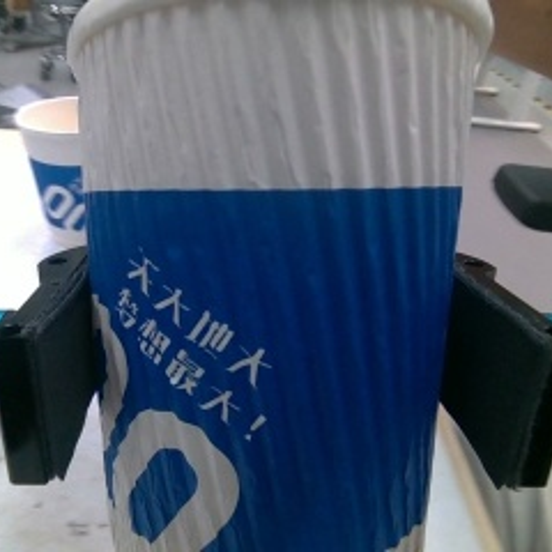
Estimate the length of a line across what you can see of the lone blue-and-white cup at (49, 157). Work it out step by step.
True size ≈ 10.1 cm
Edges: (45, 100), (56, 243)
Apparent size = sqrt((56 - 45)^2 + (243 - 100)^2) = 143 px
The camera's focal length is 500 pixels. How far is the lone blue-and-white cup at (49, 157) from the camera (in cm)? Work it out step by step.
Depth = focal length * true size / apparent size = 500 * 10.1 / 143 = 35.3 cm
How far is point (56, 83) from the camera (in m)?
2.961
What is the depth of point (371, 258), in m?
0.066
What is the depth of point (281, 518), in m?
0.072
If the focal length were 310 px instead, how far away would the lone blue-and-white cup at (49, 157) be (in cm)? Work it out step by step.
Depth = focal length * true size / apparent size = 310 * 10.1 / 143 = 21.9 cm
